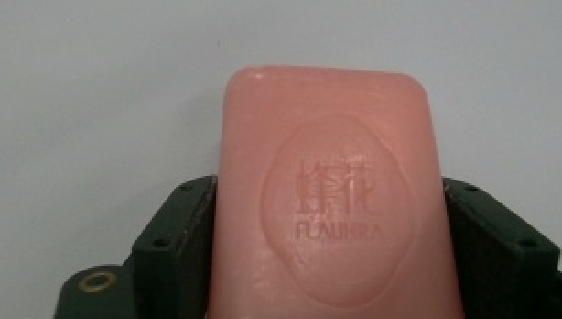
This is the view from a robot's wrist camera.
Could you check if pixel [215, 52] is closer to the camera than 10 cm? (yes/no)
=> No
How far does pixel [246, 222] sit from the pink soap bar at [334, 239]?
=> 16 mm
